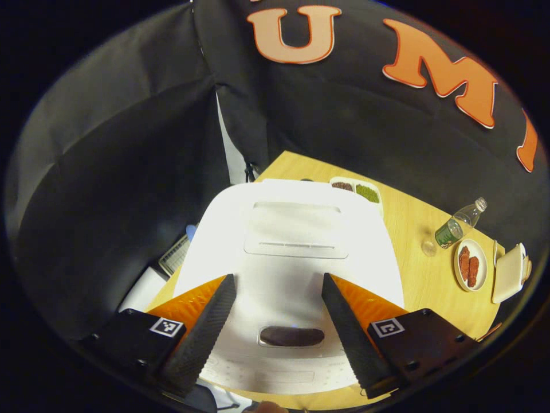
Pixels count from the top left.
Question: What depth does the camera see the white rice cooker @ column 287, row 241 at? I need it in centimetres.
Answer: I'd say 20.3 centimetres.

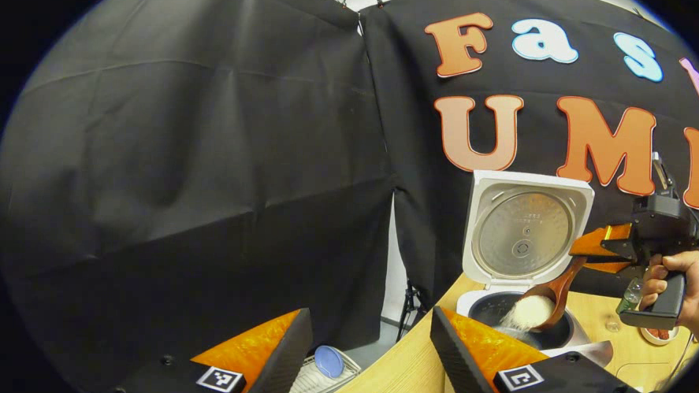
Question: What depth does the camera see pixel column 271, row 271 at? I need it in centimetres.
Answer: I'd say 59.5 centimetres.

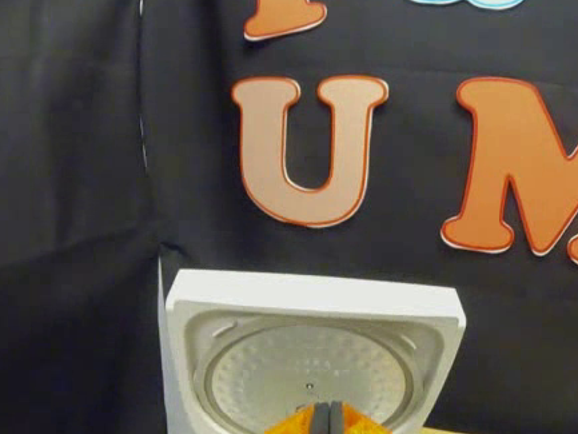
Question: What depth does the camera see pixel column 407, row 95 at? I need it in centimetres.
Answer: I'd say 69.2 centimetres.

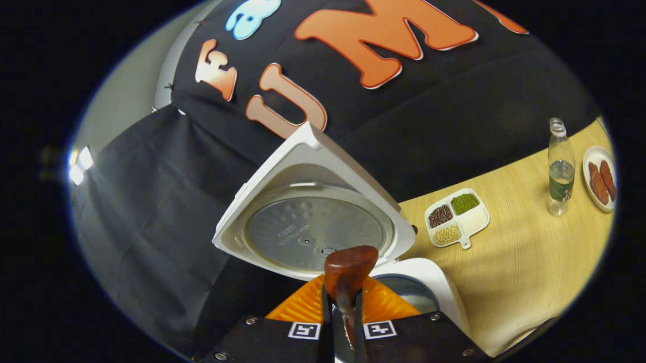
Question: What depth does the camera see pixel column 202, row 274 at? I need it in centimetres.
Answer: I'd say 60.3 centimetres.

